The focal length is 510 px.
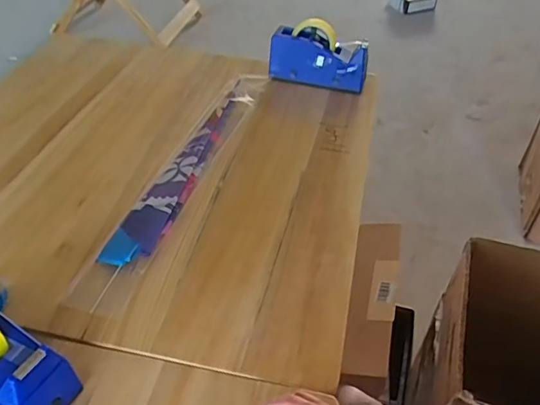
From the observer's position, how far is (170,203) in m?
0.783

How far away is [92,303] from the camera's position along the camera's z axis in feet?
2.148

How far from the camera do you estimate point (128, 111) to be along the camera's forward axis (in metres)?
0.984

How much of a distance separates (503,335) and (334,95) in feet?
1.912

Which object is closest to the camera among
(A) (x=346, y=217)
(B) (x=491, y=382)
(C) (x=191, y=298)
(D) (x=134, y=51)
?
(C) (x=191, y=298)

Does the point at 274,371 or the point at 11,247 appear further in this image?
the point at 11,247

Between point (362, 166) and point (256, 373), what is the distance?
474 mm

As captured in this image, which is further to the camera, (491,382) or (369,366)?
(491,382)

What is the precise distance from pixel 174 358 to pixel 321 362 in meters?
0.176

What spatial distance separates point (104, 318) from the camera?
641mm

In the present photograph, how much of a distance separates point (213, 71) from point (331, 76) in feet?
0.862

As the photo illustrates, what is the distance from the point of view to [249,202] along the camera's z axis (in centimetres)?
82.2

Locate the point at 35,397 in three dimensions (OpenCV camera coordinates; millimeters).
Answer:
(-233, 193, 505)

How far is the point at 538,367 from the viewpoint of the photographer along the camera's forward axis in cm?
96.5

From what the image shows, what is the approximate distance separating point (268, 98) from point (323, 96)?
0.122 meters

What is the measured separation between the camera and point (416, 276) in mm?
1570

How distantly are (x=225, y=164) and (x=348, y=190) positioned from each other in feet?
0.718

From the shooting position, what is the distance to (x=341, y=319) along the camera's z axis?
660 millimetres

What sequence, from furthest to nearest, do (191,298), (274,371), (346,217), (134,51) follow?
(134,51) → (346,217) → (191,298) → (274,371)

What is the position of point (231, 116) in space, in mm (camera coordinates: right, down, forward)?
(-74, -165, 979)

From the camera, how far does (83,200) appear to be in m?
0.804

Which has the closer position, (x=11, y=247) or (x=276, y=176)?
(x=11, y=247)

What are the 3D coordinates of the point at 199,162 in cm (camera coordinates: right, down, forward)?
(-12.1, -6.9, 87.2)
